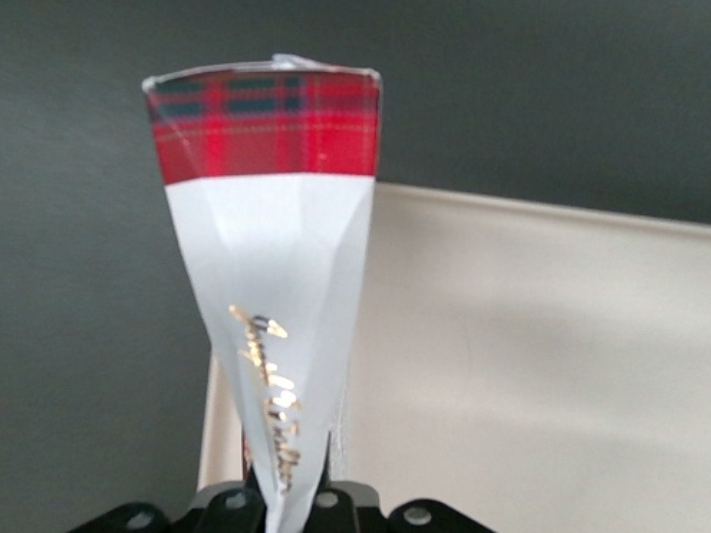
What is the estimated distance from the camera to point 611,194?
0.277 metres

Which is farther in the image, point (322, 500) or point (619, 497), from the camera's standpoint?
point (619, 497)

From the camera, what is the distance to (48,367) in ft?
0.887

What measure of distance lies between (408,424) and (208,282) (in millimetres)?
196

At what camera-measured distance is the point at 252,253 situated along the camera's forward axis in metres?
0.101

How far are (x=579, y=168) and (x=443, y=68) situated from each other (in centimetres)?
8.2

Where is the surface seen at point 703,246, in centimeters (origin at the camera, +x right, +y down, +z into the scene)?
(17.0, -1.0, 27.9)

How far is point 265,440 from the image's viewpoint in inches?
4.12

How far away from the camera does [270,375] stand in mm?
103

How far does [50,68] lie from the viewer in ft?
0.863

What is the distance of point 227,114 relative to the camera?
10.0cm

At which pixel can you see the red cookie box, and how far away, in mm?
[272,253], 101 mm

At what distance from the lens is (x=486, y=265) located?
0.275 metres

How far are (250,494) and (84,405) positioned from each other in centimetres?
19.4

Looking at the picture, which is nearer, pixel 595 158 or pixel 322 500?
pixel 322 500

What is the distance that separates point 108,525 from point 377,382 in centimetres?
18.0

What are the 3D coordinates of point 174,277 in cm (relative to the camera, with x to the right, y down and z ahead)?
(-8.9, 0.6, 27.1)
